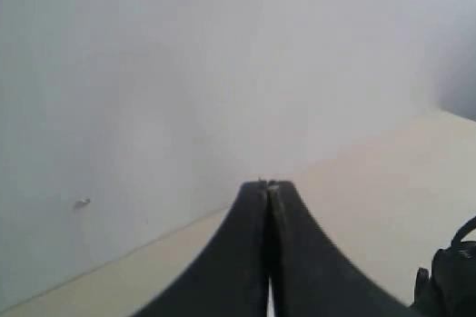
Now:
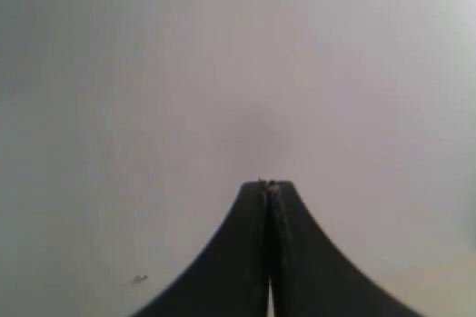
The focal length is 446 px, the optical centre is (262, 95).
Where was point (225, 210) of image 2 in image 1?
[166, 113]
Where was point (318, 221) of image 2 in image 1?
[274, 108]
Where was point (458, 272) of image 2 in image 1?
[417, 135]
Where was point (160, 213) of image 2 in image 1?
[86, 130]
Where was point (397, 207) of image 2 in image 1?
[357, 80]
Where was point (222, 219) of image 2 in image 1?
[164, 124]
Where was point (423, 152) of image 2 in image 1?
[385, 17]
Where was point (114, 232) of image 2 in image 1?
[32, 159]
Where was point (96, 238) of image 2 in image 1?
[10, 169]
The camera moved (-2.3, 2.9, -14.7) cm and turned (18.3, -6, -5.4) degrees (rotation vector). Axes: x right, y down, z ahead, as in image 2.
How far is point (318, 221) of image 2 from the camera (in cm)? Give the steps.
Same point in image 1: (274, 108)
Lens distortion: small
Without the rotation = (274, 108) rotated by (-18.3, 6, 5.4) degrees = (315, 261)
Shift in y = 261 - 221 = 40 px
Pixels from centre = 261 - 95 = 166 px
Depth = (focal length * move down - pixels from centre * move ahead) / shift = (446 * 2.9 - 166 * (-14.7)) / 40 = (1293.4 - (-2440.2)) / 40 = 3733.6 / 40 = 93.3 cm
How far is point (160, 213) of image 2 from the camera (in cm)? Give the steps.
Same point in image 1: (86, 130)
Lens distortion: small
Without the rotation = (86, 130) rotated by (-18.3, 6, 5.4) degrees = (118, 262)
Shift in y = 262 - 213 = 49 px
Pixels from centre = 262 - 95 = 167 px
Depth = (focal length * move down - pixels from centre * move ahead) / shift = (446 * 2.9 - 167 * (-14.7)) / 49 = (1293.4 - (-2454.9)) / 49 = 3748.3 / 49 = 76.5 cm
